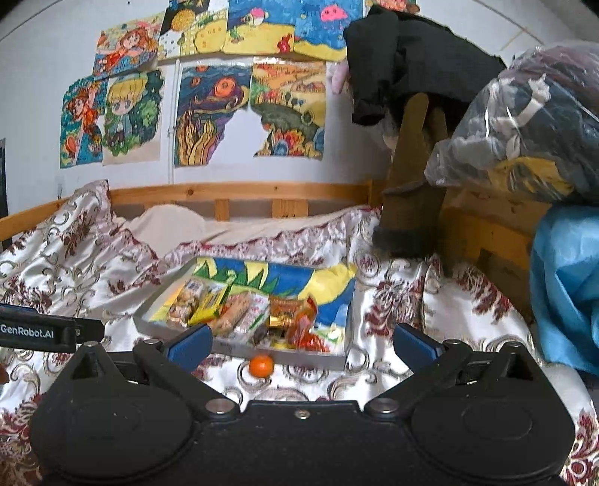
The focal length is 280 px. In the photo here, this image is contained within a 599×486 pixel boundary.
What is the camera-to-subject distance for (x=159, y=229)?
2.528 ft

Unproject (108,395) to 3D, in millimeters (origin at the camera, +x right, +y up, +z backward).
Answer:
(-47, -33, -49)

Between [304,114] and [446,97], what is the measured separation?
0.543m

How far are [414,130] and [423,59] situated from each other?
180 millimetres

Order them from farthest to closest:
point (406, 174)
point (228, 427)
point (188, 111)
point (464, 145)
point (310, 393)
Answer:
point (188, 111), point (406, 174), point (464, 145), point (310, 393), point (228, 427)

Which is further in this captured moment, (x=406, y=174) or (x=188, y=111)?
(x=188, y=111)

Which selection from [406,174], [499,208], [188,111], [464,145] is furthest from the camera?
[188,111]

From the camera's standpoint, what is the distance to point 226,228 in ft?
2.733

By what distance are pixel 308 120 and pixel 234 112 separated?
0.261 meters

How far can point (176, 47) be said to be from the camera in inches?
28.35

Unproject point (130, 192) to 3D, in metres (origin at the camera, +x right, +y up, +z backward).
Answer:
(-0.611, 0.234, -0.834)

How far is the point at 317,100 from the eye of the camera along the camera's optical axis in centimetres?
86.9

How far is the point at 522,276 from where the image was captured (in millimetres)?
358

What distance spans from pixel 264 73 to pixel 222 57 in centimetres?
17.3

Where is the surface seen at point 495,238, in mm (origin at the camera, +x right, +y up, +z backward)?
(347, 36, -420)

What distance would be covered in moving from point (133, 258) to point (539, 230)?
865mm

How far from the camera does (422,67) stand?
45.8 cm

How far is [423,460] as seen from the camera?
0.125 ft

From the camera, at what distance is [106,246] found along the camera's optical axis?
0.639 m

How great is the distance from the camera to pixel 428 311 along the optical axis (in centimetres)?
38.7

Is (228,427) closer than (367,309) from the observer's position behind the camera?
Yes

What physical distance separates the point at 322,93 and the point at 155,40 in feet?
2.243
